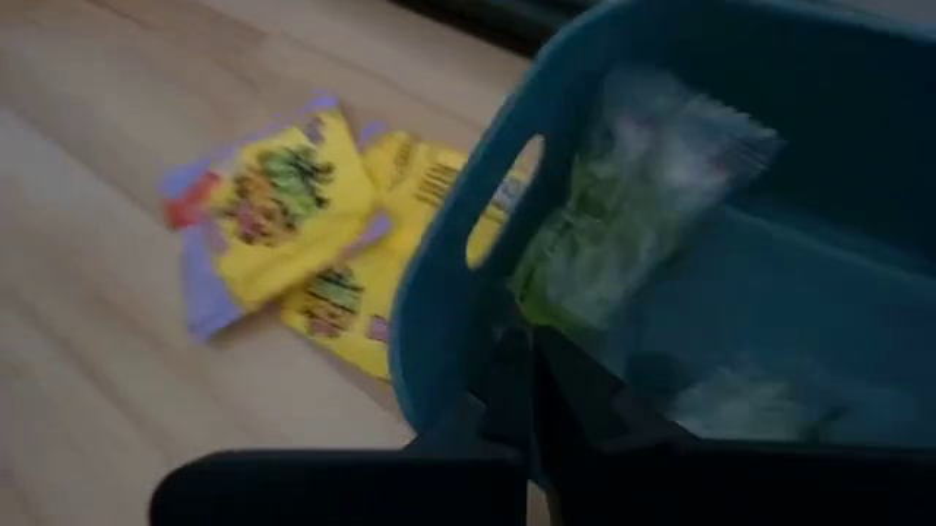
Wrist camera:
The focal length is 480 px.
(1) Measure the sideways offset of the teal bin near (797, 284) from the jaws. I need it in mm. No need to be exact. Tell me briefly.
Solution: 77 mm to the right, approximately.
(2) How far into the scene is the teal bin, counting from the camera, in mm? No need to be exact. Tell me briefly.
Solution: It's about 128 mm away.
